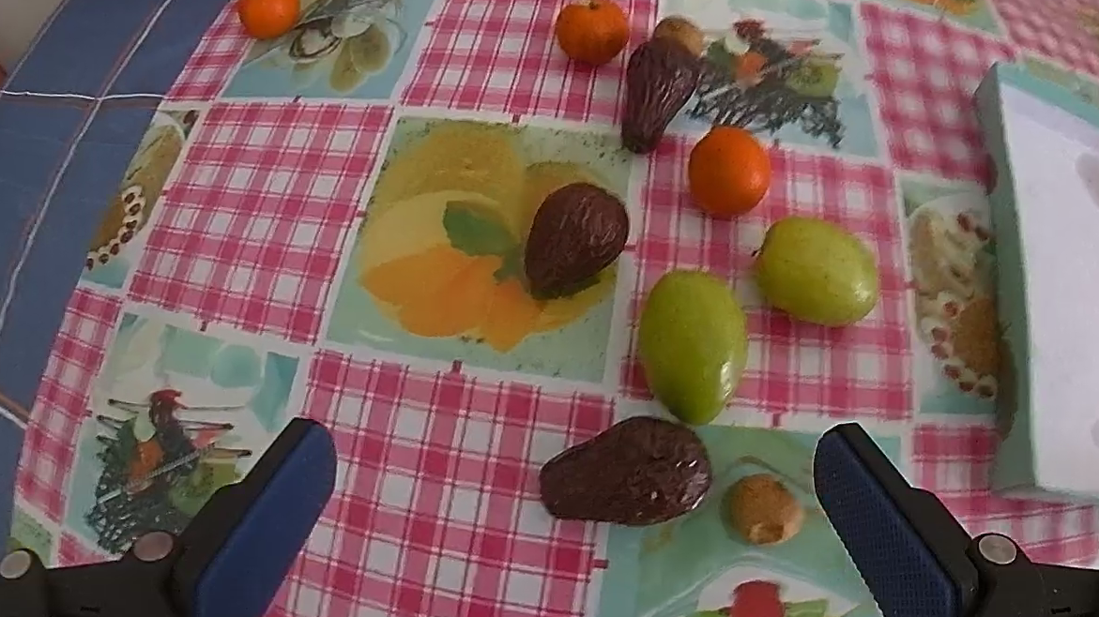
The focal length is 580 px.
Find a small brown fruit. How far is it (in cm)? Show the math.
Pixel: (578, 234)
Opposite edges: (525, 276), (617, 198)
Apparent size = sqrt((617 - 525)**2 + (276 - 198)**2) = 121 px
Physical size ~ 4.5 cm
Distance from the camera = focal length * physical size / apparent size = 580 * 4.5 / 121 = 21.6 cm
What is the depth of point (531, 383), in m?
0.212
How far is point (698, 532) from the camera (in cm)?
18.5
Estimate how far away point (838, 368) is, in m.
0.211
